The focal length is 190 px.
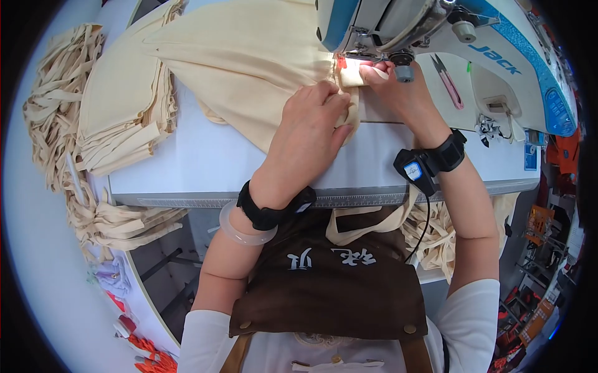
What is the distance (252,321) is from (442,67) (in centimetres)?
45.7

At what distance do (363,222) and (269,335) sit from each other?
0.310 m

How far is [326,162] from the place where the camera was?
0.204m

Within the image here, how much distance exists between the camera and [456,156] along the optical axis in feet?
0.527

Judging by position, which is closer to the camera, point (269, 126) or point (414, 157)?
point (414, 157)

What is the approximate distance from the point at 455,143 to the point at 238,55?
276 mm

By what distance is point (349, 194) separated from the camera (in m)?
0.270

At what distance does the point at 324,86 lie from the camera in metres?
0.196

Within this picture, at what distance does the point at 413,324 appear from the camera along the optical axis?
0.450 feet

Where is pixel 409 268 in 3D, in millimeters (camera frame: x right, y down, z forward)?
(165, 127, 231)

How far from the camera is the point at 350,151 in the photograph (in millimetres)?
256

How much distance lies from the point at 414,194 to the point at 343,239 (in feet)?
0.465

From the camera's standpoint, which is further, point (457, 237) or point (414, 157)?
point (457, 237)

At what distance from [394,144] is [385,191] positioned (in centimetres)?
7.1

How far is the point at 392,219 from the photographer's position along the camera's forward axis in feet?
0.889

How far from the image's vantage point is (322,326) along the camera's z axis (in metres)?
0.141

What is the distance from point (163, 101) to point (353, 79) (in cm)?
28.8

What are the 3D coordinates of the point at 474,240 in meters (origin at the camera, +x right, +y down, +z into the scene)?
(0.257, 0.084, 0.181)

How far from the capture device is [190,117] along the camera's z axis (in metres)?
0.266

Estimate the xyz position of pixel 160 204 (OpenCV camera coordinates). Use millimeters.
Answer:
(-283, 43, 317)
